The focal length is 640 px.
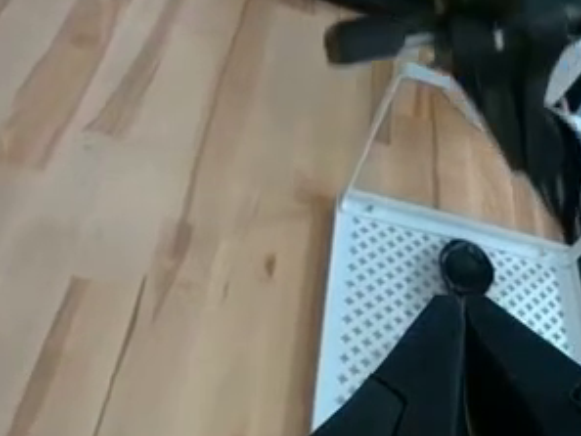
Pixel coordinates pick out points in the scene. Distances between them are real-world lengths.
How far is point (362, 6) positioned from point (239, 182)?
312 mm

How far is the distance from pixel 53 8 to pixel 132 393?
37.0cm

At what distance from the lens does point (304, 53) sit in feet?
2.175

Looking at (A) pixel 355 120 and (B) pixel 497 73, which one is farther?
(A) pixel 355 120

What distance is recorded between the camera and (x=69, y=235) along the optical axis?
474mm

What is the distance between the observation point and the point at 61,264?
1.507ft

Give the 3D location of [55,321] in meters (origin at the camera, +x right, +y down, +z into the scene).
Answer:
(-0.143, 0.065, 0.433)

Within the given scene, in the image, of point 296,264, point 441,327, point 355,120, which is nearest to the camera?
point 441,327

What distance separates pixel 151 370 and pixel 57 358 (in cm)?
5.4

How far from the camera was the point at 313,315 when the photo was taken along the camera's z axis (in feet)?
1.559

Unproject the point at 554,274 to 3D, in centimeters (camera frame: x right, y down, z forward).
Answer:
(24.2, 5.2, 55.4)

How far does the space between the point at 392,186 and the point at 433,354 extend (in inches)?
19.89

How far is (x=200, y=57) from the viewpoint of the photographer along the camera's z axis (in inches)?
24.41

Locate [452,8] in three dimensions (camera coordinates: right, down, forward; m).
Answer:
(0.081, -0.104, 0.308)

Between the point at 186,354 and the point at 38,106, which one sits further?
the point at 38,106

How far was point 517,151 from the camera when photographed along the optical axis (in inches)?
13.20

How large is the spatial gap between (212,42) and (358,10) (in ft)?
0.634

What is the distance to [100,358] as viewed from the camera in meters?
0.424

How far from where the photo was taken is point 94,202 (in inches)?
19.49

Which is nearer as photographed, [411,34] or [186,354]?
[411,34]

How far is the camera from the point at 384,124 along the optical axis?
0.628m

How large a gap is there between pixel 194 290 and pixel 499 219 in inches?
11.56

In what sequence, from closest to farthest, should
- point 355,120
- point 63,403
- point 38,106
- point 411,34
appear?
point 411,34
point 63,403
point 38,106
point 355,120
